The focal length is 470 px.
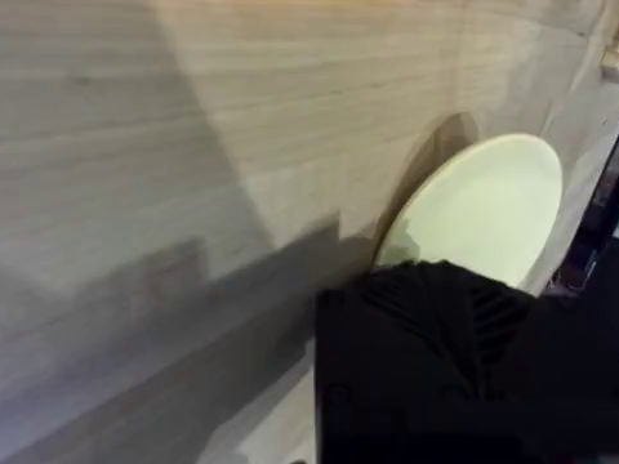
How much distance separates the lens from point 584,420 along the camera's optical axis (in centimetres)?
10.5

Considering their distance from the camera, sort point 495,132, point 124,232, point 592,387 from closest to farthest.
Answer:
1. point 124,232
2. point 592,387
3. point 495,132

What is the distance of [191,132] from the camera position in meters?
0.096

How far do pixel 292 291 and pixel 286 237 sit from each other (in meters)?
0.023

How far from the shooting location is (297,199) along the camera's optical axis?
135mm

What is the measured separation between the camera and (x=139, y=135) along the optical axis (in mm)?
87

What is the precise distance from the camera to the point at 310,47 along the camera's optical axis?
11.5cm

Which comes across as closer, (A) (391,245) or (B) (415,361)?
(B) (415,361)

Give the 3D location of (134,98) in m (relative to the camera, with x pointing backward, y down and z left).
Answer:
(-0.083, -0.024, 0.031)

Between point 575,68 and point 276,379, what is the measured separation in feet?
1.161

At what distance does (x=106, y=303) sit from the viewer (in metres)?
0.095

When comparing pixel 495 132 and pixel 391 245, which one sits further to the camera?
pixel 495 132

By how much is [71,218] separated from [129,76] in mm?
27

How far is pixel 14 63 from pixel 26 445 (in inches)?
2.85

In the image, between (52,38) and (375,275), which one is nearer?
(52,38)

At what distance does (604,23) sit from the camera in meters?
0.397

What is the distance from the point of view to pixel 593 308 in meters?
2.392

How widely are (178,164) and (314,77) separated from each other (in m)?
0.045

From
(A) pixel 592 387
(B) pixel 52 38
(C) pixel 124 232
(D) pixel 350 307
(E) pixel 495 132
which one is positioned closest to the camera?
(B) pixel 52 38

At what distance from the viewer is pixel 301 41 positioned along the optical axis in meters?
0.112

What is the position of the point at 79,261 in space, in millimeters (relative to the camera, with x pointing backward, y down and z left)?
(-86, 5, 43)

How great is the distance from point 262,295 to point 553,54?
271mm

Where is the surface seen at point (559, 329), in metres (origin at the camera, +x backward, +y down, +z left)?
(-0.150, 0.031, -0.080)
